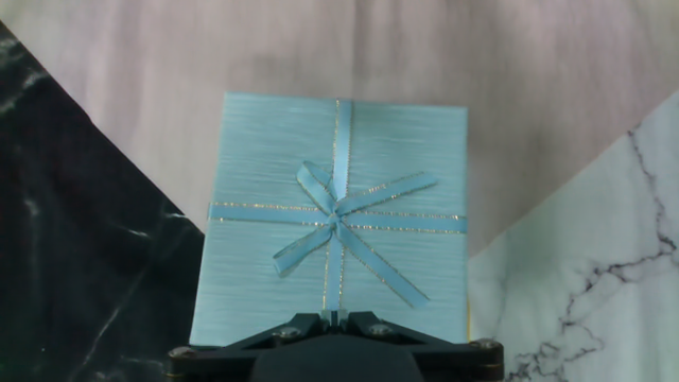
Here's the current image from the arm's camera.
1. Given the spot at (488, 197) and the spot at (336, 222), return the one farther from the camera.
the spot at (488, 197)
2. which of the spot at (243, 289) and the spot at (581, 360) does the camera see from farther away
the spot at (581, 360)
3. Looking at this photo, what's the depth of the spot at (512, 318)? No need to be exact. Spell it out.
three hundred sixty-three millimetres
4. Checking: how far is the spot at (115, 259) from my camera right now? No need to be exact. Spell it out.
three hundred fifty-four millimetres
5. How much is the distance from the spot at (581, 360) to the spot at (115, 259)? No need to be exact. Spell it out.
three hundred fifty-six millimetres
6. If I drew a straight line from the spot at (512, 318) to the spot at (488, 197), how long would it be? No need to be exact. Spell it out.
ninety-three millimetres
